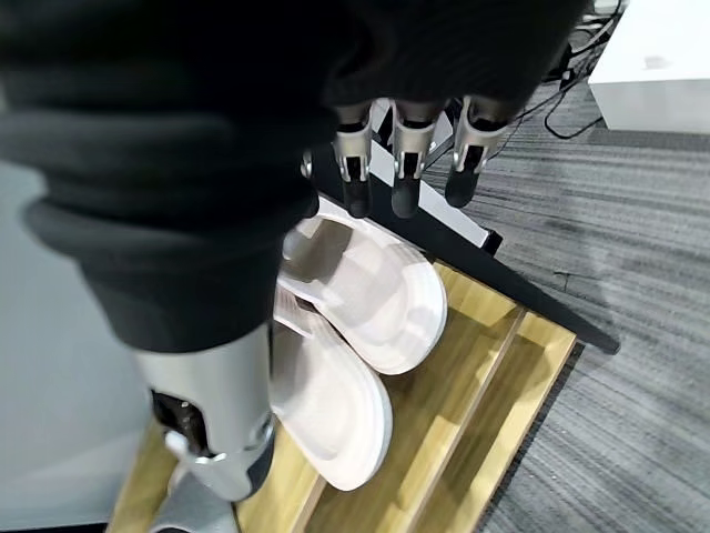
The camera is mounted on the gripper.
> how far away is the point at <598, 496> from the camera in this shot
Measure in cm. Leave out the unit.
51.7
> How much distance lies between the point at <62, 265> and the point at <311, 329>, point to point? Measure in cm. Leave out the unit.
24.3
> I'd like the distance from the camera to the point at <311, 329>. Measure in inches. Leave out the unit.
12.6
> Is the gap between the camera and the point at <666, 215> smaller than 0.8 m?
yes
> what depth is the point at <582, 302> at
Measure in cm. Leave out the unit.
60.8
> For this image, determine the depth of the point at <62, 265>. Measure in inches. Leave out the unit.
13.1
